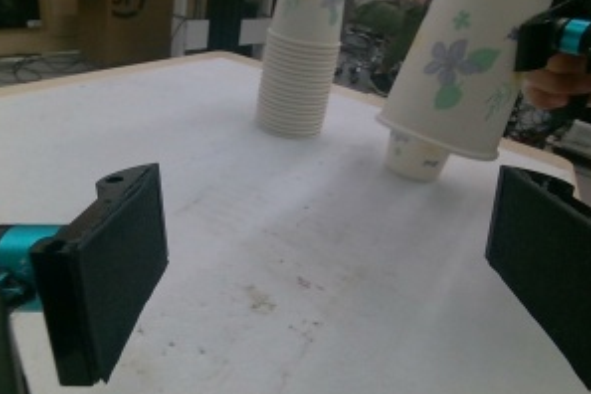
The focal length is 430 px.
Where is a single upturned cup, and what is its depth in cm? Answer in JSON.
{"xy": [416, 158], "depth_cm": 38.6}
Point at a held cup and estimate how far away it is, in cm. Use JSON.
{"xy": [458, 66], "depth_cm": 20.6}
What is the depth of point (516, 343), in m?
0.236
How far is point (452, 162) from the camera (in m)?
0.463
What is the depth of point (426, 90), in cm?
21.5
